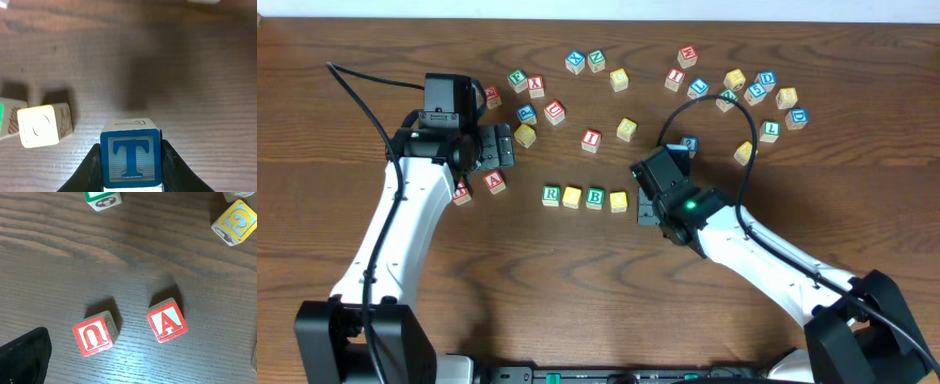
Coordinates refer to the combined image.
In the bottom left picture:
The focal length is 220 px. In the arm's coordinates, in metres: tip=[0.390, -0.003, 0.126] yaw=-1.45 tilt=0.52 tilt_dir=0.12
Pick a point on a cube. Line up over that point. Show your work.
Cube: pixel (165, 323)
Going straight down, the gripper lands at: (154, 306)
Gap right in the picture ≈ 0.010 m
Gap up in the picture ≈ -0.015 m
Picture right, in the arm's axes = (cos(yaw), sin(yaw)) = (cos(-1.45), sin(-1.45)) = (0.121, -0.993)
Picture up, in the arm's axes = (-sin(yaw), cos(yaw)) = (0.993, 0.121)
Move = gap right × picture right + gap up × picture up = 0.010 × (0.121, -0.993) + (-0.015) × (0.993, 0.121) = (-0.014, -0.012) m
New position = tip + move = (0.390, -0.003) + (-0.014, -0.012) = (0.376, -0.015) m
Distance to move = √((-0.014)² + (-0.012)²) = 0.018 m
Lined up to begin with (within 0.02 m)? 0.018 < 0.02, so yes
